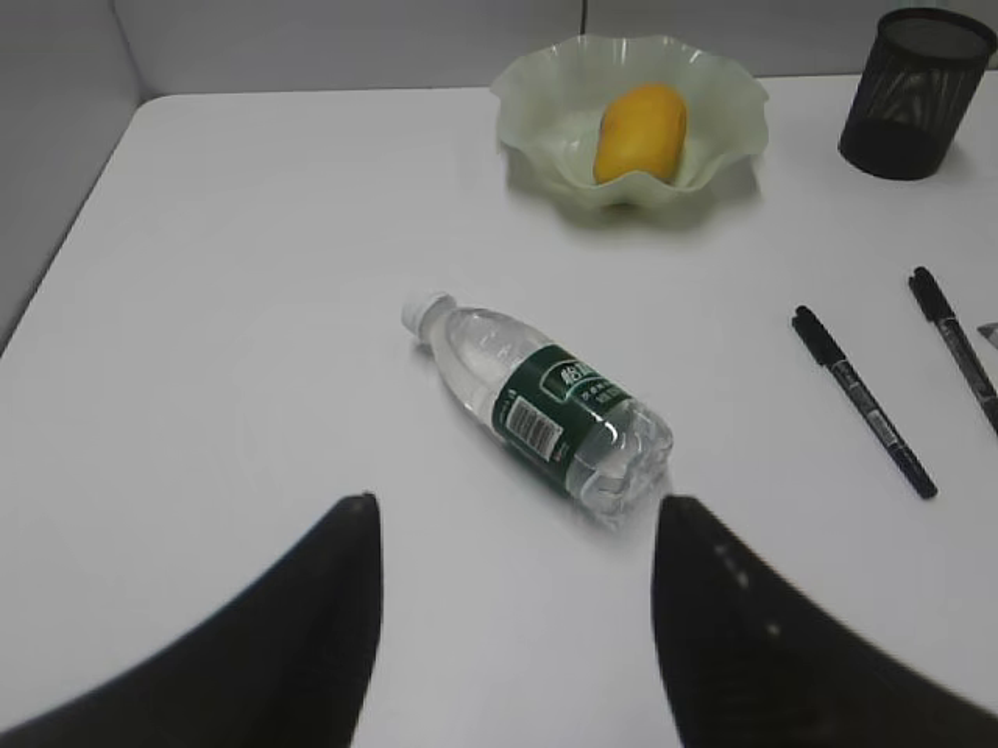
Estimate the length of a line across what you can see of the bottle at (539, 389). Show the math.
Physical span ≈ 5.9 cm
Endpoints: (498, 438), (569, 354)
Span in pixels = sqrt((569 - 498)^2 + (438 - 354)^2) = 110 px
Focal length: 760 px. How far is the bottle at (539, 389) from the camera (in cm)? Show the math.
Depth = focal length * physical span / span in pixels = 760 * 5.9 / 110 = 40.8 cm
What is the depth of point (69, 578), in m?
0.376
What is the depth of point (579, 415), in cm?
37.5
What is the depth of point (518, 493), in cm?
40.7
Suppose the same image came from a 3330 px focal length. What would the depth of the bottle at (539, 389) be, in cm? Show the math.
Depth = focal length * physical span / span in pixels = 3330 * 5.9 / 110 = 178.6 cm
